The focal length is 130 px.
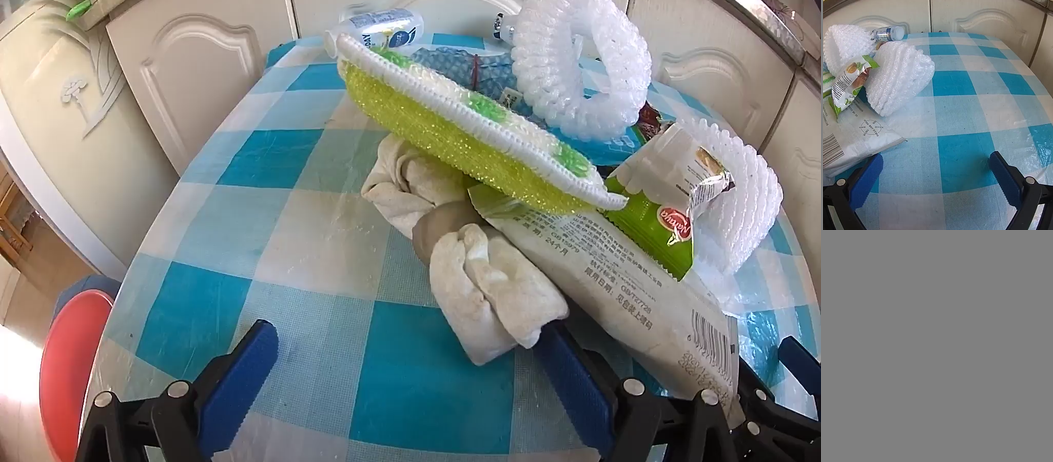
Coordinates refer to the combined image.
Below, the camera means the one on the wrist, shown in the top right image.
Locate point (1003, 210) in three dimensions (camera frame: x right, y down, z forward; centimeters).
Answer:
(5.9, 8.5, 8.1)

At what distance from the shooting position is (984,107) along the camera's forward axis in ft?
0.497

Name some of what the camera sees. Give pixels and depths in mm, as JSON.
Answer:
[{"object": "checked tablecloth", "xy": [978, 105], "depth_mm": 153}]

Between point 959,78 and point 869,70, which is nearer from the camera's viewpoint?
point 869,70

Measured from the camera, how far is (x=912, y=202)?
89 millimetres

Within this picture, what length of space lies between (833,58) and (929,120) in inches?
6.70

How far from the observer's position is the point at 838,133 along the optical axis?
9.3cm

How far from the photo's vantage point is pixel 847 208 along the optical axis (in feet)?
0.130

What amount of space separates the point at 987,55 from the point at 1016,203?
261 mm

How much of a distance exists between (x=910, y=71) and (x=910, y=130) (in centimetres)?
6.0

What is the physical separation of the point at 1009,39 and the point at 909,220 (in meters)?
0.520

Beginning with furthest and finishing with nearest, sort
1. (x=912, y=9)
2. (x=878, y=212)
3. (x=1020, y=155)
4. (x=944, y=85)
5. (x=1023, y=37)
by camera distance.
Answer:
(x=1023, y=37) → (x=912, y=9) → (x=944, y=85) → (x=1020, y=155) → (x=878, y=212)

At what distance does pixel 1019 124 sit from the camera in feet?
0.448

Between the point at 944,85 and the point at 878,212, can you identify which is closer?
the point at 878,212

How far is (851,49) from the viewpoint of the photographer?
0.126m

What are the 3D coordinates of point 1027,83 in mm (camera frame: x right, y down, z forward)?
(161, -58, 188)

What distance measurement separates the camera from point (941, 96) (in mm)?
161

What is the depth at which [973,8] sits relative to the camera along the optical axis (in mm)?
268
